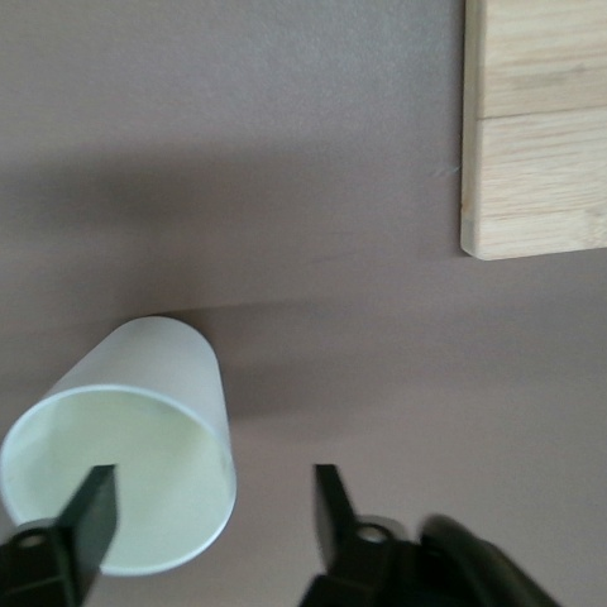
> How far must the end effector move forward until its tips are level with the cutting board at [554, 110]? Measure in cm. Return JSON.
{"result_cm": 3.4}
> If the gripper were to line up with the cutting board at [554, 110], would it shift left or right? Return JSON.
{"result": "right"}
